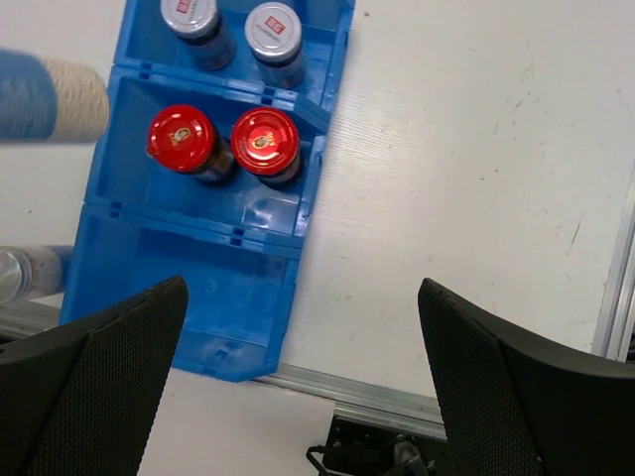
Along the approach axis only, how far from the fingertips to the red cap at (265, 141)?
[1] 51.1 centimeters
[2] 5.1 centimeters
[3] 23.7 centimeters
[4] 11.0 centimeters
[3]
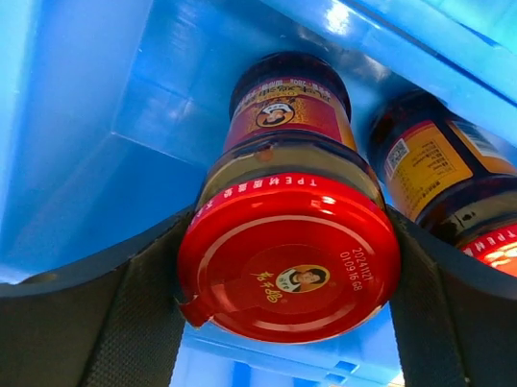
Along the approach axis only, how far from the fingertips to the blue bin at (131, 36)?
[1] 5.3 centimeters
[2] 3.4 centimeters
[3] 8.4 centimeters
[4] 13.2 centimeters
[3]
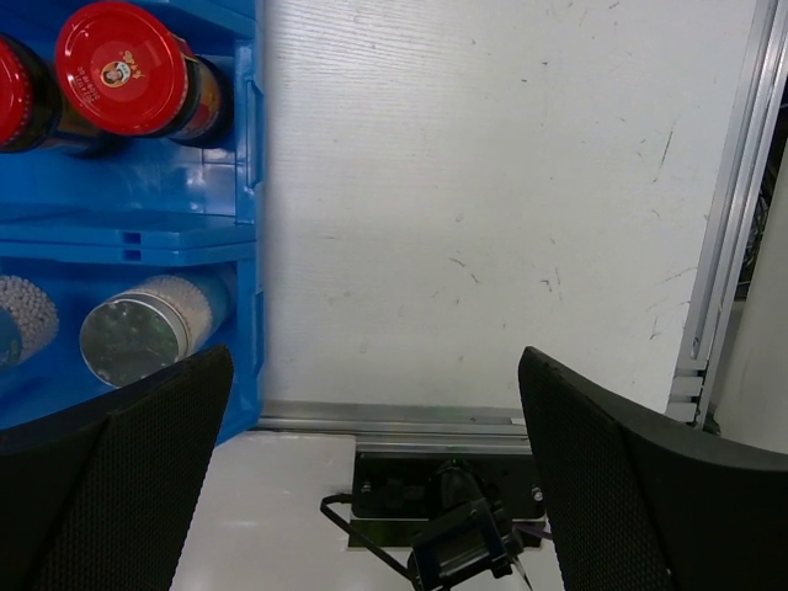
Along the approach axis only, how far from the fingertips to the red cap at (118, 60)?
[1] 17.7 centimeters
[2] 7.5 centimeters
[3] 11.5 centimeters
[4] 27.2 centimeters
[1]
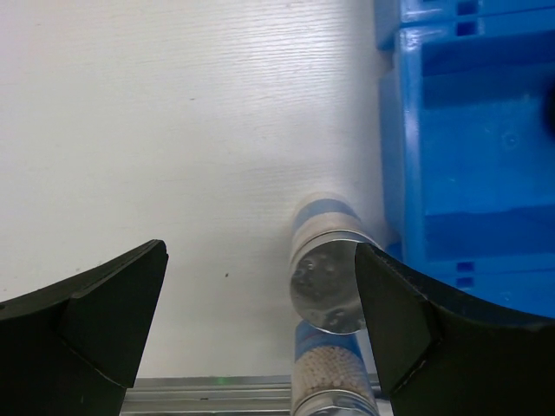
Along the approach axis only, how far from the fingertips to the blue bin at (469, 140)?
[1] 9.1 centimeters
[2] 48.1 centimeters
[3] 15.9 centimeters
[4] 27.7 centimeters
[3]
